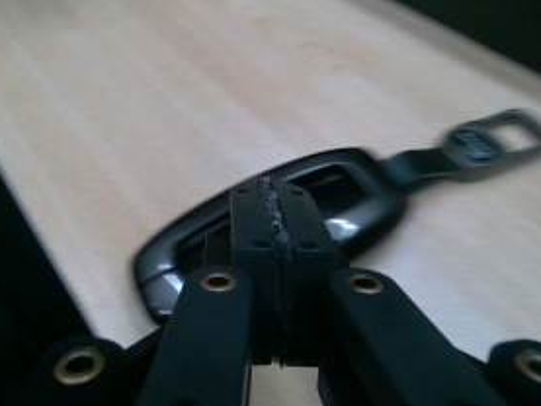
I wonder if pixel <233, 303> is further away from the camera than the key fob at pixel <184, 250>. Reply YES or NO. NO.
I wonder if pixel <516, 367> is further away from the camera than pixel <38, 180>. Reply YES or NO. NO.
